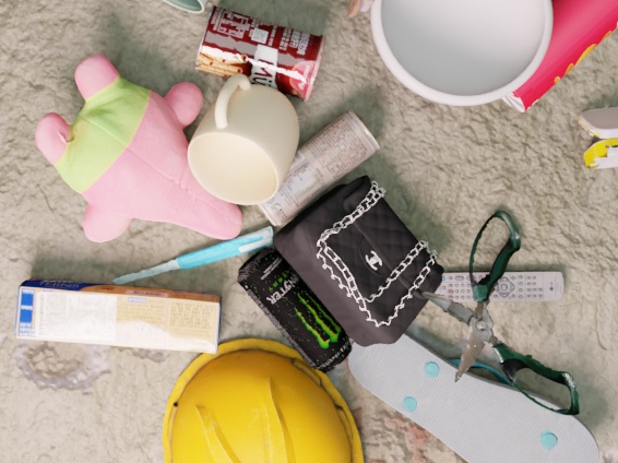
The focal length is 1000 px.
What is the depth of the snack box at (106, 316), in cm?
103.0
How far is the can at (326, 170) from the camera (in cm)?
103.3
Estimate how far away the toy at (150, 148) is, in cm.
101.8
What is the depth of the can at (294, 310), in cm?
103.3
